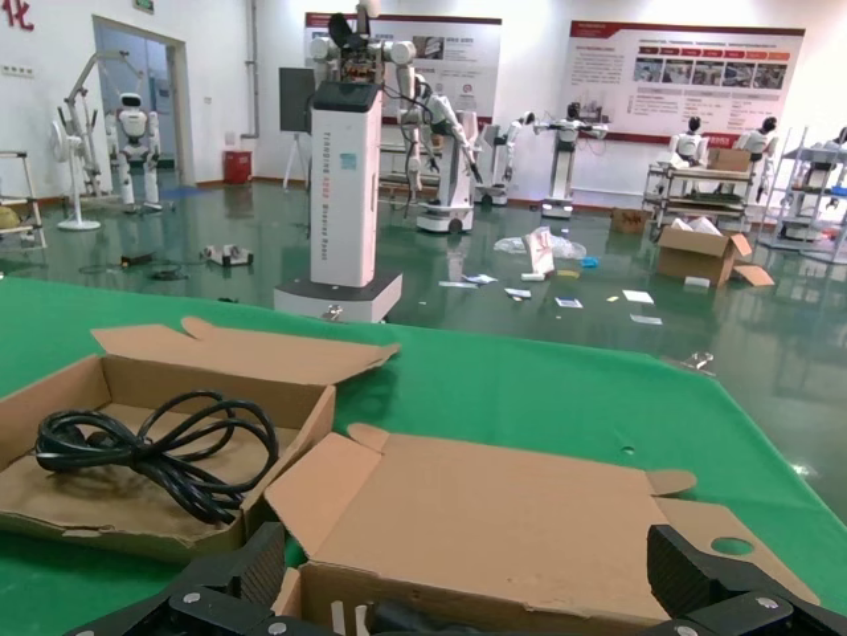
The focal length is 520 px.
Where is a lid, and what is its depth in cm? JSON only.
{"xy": [252, 354], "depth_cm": 63.9}
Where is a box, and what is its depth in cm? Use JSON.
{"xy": [154, 363], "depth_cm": 51.1}
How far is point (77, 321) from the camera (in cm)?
72.4
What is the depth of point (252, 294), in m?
3.41
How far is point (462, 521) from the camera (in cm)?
36.3
